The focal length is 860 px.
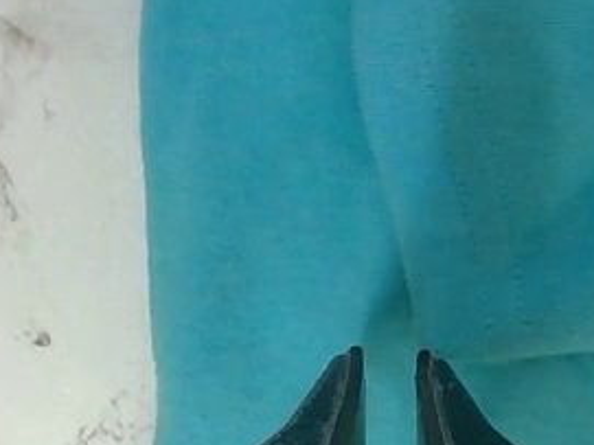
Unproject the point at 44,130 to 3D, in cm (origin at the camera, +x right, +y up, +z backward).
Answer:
(-4.8, 1.8, -17.4)

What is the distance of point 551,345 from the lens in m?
0.146

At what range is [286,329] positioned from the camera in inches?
6.70

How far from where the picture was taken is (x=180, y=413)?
18.1 cm

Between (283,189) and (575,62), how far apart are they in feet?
0.188

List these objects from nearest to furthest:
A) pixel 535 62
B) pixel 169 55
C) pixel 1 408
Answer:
pixel 535 62 < pixel 169 55 < pixel 1 408

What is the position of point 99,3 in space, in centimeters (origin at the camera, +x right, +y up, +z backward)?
(-3.6, 4.0, -16.5)

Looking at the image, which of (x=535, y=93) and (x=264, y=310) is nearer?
(x=535, y=93)

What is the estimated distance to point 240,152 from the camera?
0.162 metres

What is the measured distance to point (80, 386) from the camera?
0.188m

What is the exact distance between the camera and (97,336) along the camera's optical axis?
0.603 feet

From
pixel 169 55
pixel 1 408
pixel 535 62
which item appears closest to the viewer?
pixel 535 62

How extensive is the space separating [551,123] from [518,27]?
0.056ft

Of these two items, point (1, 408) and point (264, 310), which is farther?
point (1, 408)

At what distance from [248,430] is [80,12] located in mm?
88

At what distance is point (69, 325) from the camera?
0.605 feet

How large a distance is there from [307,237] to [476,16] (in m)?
0.051

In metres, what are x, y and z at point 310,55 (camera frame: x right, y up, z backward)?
(0.003, 0.030, -0.157)

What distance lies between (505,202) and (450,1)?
35 mm

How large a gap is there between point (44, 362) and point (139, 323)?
0.024 m

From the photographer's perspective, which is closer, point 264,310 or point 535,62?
point 535,62

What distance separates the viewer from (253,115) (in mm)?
160

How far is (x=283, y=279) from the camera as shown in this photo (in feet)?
0.550
